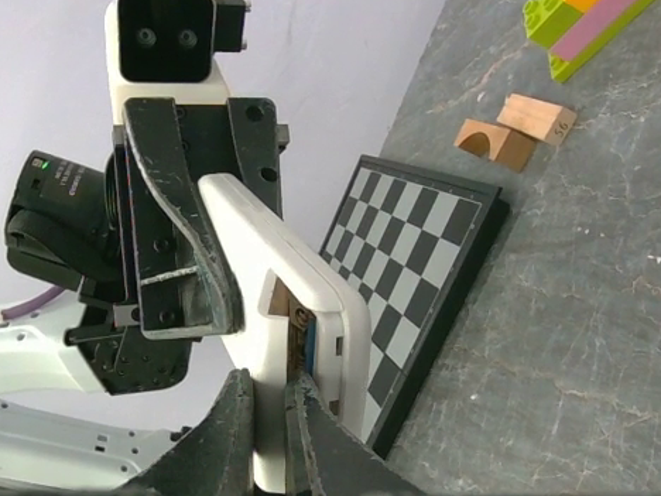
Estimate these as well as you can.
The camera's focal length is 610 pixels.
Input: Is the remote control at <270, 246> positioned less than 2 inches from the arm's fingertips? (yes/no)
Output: Yes
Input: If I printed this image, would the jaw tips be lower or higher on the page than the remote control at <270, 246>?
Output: Lower
